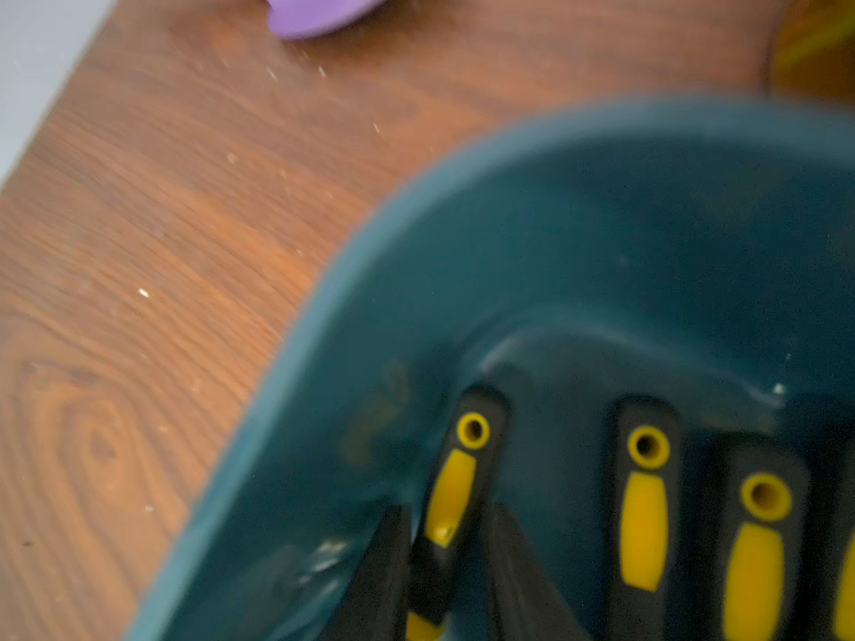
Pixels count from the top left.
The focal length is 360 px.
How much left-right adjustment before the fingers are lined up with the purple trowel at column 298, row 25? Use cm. From here, 6.4cm to the left.
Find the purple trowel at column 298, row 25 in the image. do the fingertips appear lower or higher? The fingertips are lower in the image.
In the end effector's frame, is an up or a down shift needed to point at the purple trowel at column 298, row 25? Move the gripper up.
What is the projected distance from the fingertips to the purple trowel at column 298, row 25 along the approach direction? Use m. About 0.151m.
